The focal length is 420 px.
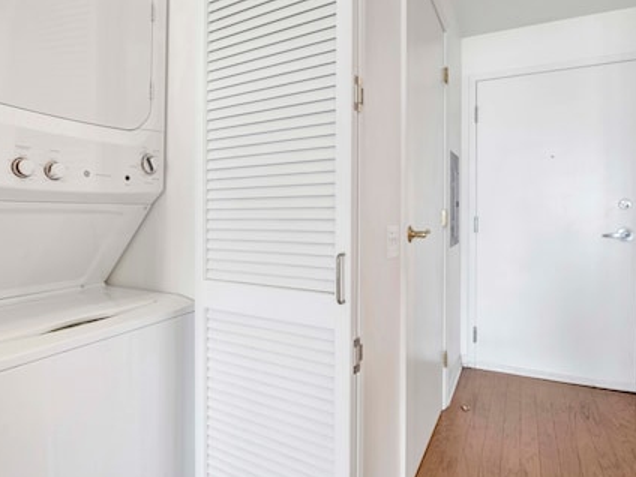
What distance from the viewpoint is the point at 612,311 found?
285 cm

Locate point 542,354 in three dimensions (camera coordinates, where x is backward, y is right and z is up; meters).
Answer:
(-3.04, 1.52, -0.78)

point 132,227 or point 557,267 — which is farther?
point 557,267

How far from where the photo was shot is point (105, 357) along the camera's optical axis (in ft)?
3.26

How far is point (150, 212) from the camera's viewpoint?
1.40 meters

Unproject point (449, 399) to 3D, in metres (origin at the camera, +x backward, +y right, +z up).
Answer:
(-2.66, 0.78, -0.96)

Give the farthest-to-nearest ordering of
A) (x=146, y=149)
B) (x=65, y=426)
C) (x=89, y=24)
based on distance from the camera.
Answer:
(x=146, y=149)
(x=89, y=24)
(x=65, y=426)

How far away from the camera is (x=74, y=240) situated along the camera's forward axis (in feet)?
3.98

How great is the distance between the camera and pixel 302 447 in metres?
1.04

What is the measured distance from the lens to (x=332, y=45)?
0.94 metres

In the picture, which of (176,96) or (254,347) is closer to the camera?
(254,347)

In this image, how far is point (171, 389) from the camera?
1.20 m

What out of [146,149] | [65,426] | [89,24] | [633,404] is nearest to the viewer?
[65,426]

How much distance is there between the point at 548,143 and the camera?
2.94 meters

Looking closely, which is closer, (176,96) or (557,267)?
(176,96)

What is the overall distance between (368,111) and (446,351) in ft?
5.91

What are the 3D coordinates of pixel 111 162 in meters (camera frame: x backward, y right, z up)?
(-1.17, -0.60, 0.22)

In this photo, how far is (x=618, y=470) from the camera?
202cm

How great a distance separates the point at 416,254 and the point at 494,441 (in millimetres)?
1141

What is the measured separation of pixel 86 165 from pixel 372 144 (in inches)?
30.9

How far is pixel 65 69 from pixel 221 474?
1.15 meters

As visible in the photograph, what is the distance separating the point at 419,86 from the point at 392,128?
52 cm

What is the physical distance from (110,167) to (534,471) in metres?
2.13
